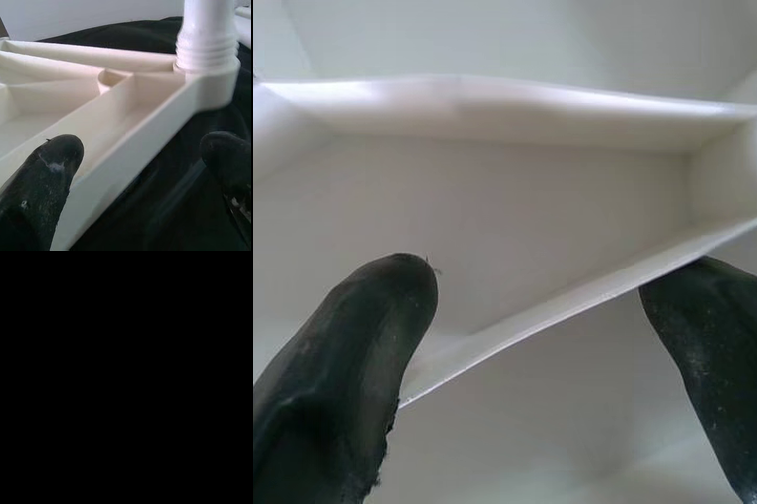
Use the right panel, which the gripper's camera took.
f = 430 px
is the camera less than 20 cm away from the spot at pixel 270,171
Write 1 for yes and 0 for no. 1
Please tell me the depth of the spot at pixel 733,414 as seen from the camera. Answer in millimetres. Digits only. 68
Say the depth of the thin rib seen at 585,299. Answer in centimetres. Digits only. 9.3
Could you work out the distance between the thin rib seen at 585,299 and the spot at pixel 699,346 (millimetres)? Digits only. 25
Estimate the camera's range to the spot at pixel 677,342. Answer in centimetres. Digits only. 8.2
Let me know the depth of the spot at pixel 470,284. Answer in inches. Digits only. 4.2
